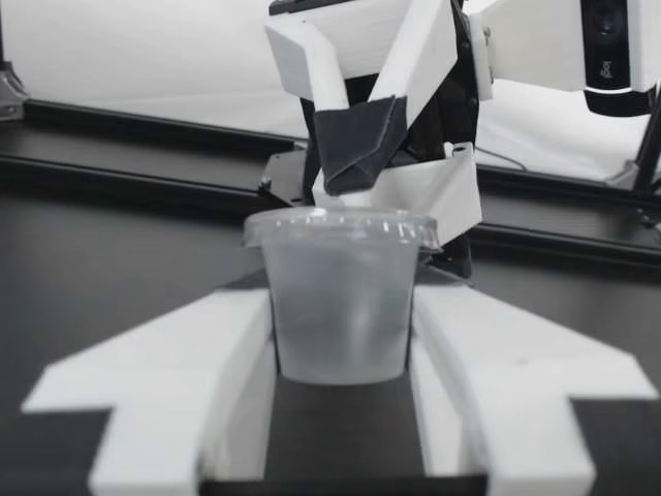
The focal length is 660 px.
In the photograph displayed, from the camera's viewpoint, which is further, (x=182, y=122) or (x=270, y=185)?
(x=182, y=122)

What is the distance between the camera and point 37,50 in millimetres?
784

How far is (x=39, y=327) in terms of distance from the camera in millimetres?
403

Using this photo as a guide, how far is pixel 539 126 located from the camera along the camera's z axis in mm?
881

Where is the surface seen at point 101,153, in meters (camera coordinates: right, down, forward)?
(-0.249, -0.091, 0.659)

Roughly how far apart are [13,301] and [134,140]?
32.1 centimetres

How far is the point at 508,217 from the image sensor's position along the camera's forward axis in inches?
25.72

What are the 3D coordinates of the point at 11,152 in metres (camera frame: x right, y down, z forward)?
(-0.326, -0.089, 0.632)

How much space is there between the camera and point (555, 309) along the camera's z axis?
0.506m

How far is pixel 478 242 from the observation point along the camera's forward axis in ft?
1.945

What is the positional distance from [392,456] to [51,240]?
314mm

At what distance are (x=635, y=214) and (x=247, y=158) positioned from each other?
421mm

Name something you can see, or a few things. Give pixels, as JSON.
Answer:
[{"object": "lid", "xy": [342, 223]}, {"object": "cup", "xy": [342, 310]}]

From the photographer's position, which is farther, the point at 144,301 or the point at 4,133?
the point at 4,133

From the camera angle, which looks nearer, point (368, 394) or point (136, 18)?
point (368, 394)

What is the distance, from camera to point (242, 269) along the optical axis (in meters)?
0.498

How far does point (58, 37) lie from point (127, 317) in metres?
0.508

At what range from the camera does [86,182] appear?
0.575 metres
